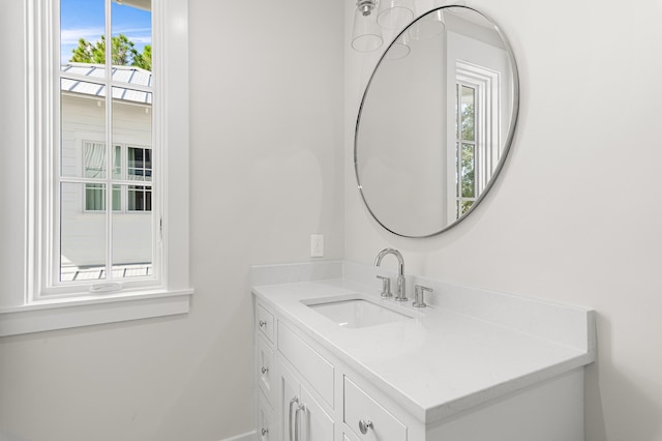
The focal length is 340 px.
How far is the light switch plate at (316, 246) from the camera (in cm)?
193.0
